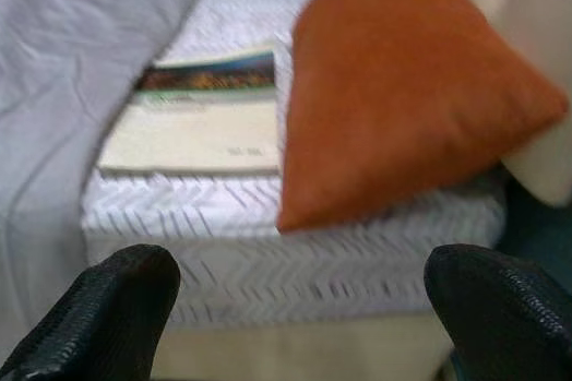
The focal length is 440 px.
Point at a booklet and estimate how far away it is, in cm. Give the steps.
Location: (202, 115)
Edge pixels: (122, 111), (276, 111)
Size in pixels = 276 - 122 = 154 px
Physical size ≈ 21.1 cm
Distance from the camera = focal length · physical size / size in pixels = 440 · 21.1 / 154 = 60.3 cm
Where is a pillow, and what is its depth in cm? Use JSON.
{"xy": [410, 95], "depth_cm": 36.3}
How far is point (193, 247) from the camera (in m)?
0.490
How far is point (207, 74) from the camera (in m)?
0.682
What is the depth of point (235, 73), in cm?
68.1
